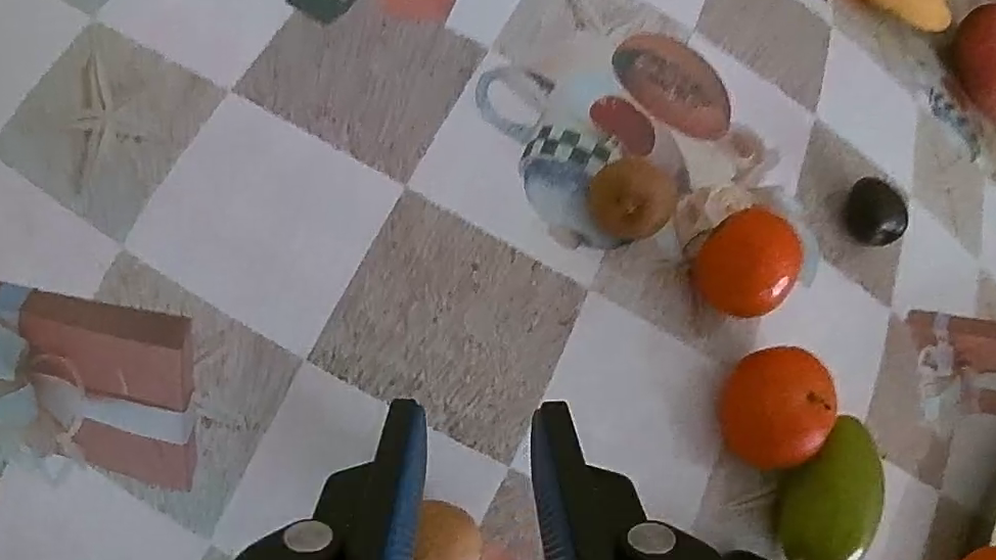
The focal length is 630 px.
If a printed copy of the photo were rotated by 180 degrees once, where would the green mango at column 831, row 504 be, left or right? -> Left.
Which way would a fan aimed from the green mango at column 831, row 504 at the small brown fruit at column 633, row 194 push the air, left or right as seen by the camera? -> Left.
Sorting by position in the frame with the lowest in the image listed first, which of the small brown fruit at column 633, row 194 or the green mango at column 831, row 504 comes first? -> The green mango.
